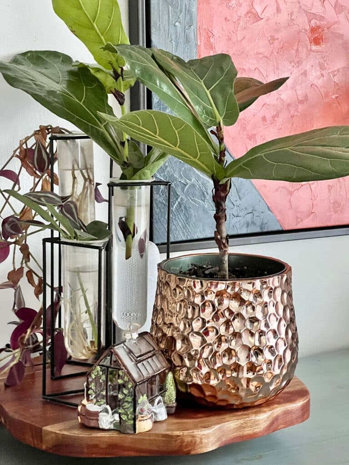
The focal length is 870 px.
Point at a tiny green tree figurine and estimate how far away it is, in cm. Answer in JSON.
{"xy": [170, 393], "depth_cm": 90.6}
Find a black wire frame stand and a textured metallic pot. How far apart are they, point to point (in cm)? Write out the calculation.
Black wire frame stand: at (52, 316), depth ≈ 95.9 cm
Textured metallic pot: at (227, 330), depth ≈ 88.7 cm
Gap in the image plane ≈ 18.9 cm
Depth gap = 95.9 - 88.7 = 7.2 cm
Distance = √(gap in the image plane² + depth gap²) = √(18.9² + 7.2²) = 20.2 cm
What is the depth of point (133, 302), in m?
0.974
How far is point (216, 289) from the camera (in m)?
0.888
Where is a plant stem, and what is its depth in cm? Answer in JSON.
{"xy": [221, 209], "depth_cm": 91.3}
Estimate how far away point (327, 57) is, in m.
1.221
